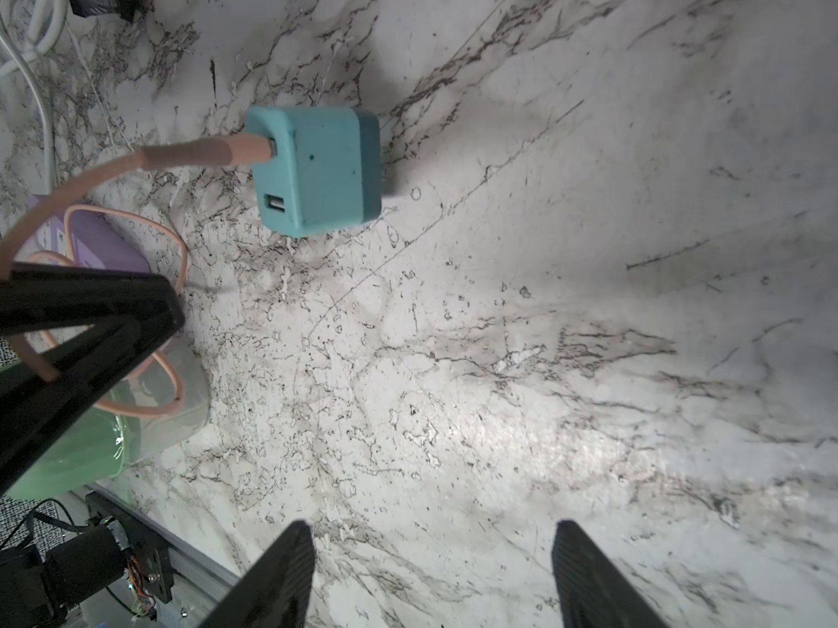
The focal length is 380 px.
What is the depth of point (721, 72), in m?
0.116
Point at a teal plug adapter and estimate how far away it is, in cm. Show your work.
Pixel: (317, 186)
Endpoints: (253, 172), (380, 169)
Size in pixels = √((380 - 253)² + (172 - 169)²) = 127 px
Physical size ≈ 4.9 cm
Distance = focal length × physical size / size in pixels = 380 × 4.9 / 127 = 14.7 cm
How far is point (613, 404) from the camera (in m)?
0.147
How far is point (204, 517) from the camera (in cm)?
34.9
